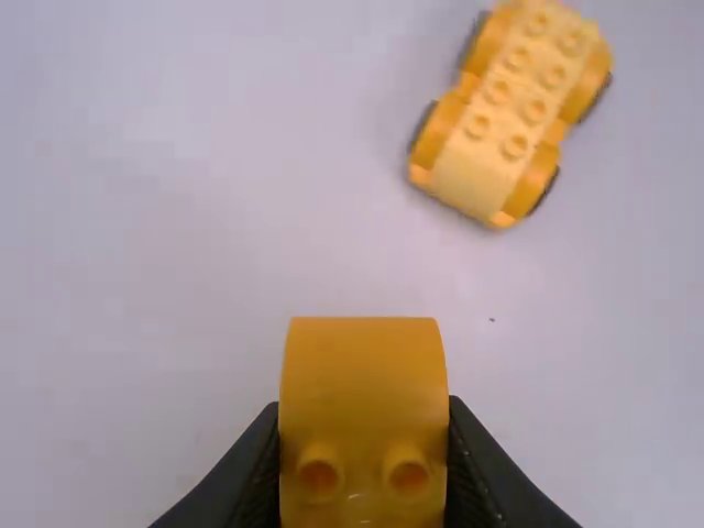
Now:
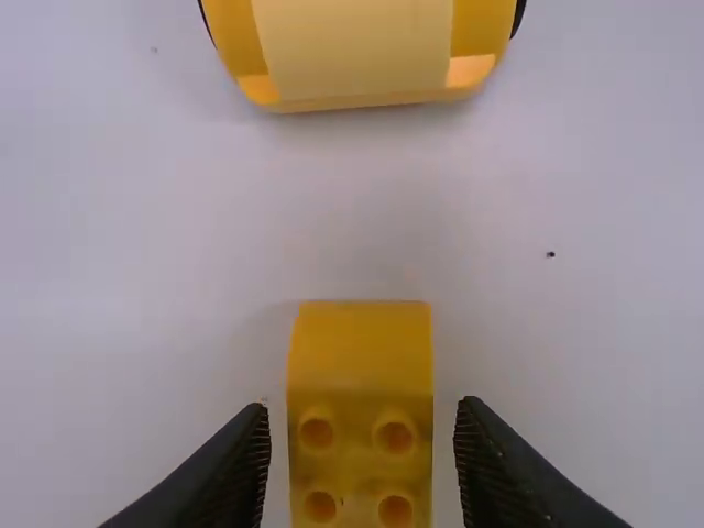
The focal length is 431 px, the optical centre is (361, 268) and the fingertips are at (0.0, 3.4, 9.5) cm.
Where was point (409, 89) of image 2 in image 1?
[477, 210]
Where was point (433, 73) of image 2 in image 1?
[488, 211]
